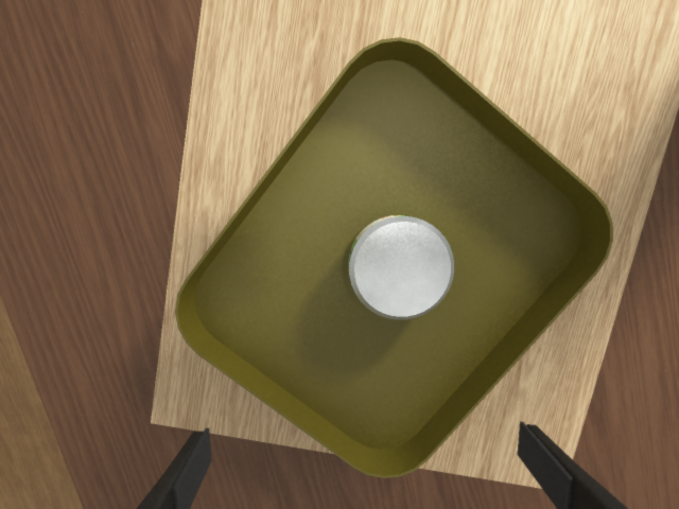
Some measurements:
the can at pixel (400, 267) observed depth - 281 mm.
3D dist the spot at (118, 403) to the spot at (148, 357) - 56 mm.
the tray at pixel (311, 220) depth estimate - 310 mm.
